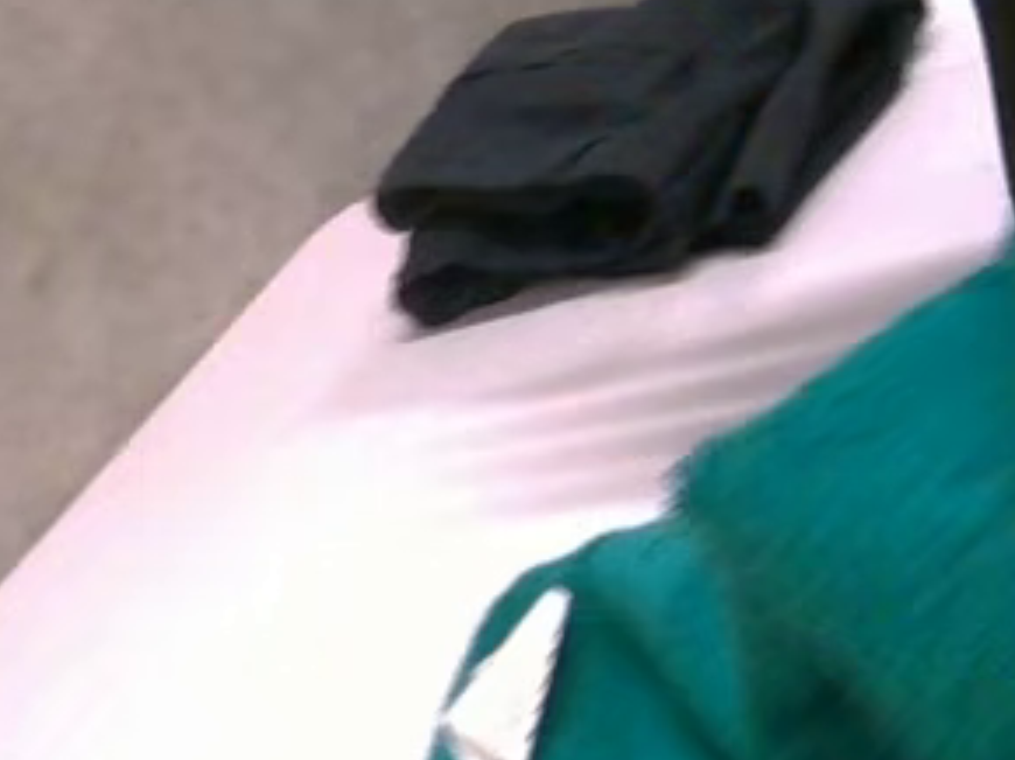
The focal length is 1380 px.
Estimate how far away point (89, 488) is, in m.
0.782
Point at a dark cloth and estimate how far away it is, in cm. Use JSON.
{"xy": [659, 131], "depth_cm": 56.1}
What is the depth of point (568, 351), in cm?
56.9
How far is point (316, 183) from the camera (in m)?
1.000
